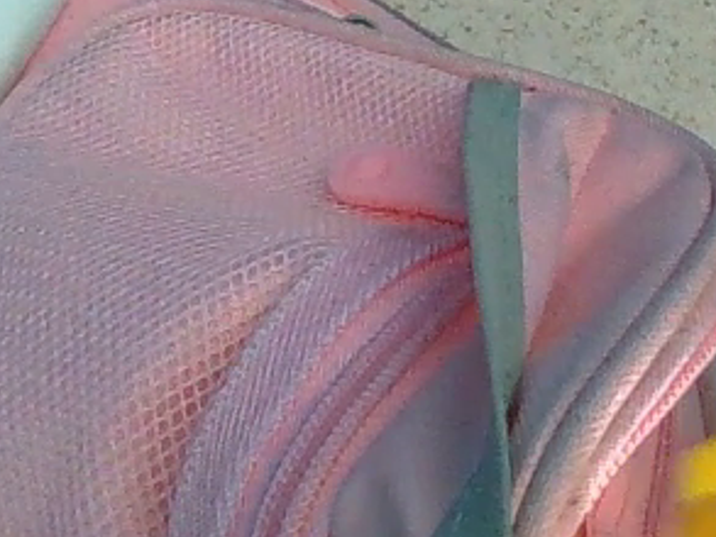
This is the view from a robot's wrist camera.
Q: Work out how far the spot at 492,250 is from the camera's viewpoint. Give it in m. Leave out the unit.
A: 0.117
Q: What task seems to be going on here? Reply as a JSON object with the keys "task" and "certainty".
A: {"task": "inspecting or handling a mesh fabric bag", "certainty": "low"}
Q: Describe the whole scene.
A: A close-up view shows a pinkish-purple fabric item, which looks like a bag or backpack, with mesh panels and curved seams. A grey-green strap hangs down across its right side. A pale speckled surface shows at the top right, and a bit of something yellow is at the lower right edge.
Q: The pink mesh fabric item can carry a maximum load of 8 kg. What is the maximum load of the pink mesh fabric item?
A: Its maximum load is 8 kg.
Q: Give the depth of point 555,338 relative to the camera. Give it in m. Leave out the unit.
A: 0.106
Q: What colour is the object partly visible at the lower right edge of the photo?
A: It is yellow.
